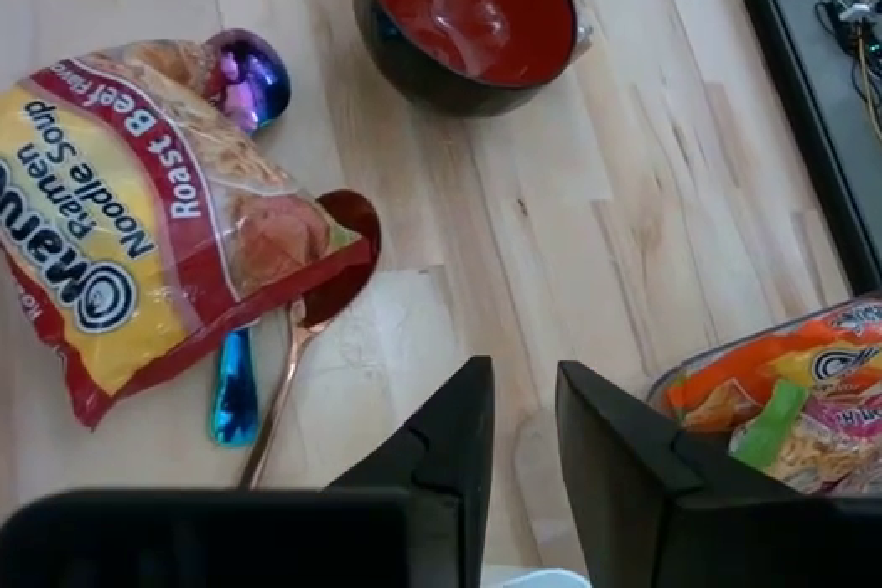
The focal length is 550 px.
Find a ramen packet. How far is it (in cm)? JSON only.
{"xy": [161, 233], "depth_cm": 18.5}
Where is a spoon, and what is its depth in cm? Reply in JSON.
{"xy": [317, 309], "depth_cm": 24.5}
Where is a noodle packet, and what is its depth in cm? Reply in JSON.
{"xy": [814, 438], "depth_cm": 25.4}
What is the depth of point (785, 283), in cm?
41.4
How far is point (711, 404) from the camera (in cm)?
29.8
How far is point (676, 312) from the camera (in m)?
0.355
